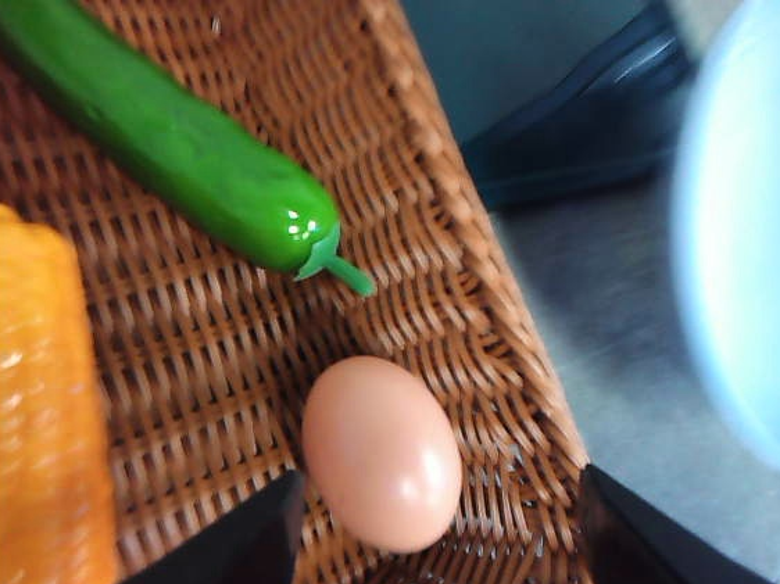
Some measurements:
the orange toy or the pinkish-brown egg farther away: the pinkish-brown egg
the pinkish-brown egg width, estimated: 42 millimeters
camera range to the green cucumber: 176 millimeters
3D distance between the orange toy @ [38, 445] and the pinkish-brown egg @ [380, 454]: 81 millimeters
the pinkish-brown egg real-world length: 60 millimeters
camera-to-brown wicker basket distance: 198 millimeters
